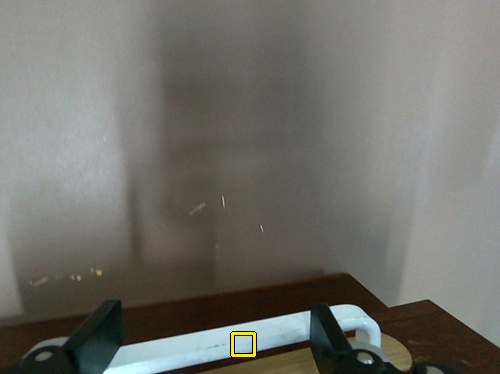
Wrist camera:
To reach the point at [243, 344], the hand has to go right.
